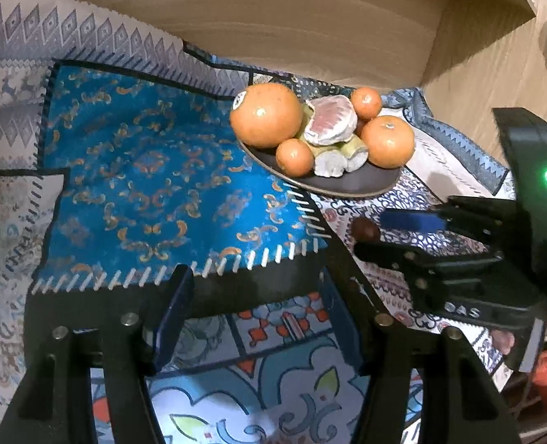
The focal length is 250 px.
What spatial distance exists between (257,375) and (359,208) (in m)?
0.170

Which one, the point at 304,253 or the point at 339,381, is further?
the point at 304,253

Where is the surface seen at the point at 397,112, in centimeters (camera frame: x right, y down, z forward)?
(25.7, -21.6, 43.8)

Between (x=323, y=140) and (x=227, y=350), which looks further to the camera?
(x=323, y=140)

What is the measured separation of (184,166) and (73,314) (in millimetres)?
161

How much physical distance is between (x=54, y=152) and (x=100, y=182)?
0.068 m

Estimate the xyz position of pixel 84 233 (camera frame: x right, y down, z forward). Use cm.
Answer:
(-14.2, 1.2, 15.2)

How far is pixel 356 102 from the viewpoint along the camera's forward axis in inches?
9.44

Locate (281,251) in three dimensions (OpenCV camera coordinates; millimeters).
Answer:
(6, 21, 178)

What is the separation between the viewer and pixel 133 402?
0.138 feet

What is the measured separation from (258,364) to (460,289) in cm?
11.2

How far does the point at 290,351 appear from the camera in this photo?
0.412 ft

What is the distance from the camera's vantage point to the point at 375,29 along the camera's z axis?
12.69 inches

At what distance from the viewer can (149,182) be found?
20.0cm

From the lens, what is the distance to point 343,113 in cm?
22.2

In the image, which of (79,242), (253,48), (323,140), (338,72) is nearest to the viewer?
(79,242)

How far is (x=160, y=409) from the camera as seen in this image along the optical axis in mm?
89

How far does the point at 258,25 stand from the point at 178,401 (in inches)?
16.34

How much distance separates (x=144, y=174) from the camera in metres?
0.202

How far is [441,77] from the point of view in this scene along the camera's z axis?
0.374 m

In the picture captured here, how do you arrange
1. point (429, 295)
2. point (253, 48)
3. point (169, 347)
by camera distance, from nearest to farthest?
point (169, 347)
point (429, 295)
point (253, 48)

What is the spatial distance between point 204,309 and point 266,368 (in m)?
0.048

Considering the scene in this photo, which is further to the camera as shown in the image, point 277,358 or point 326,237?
point 326,237
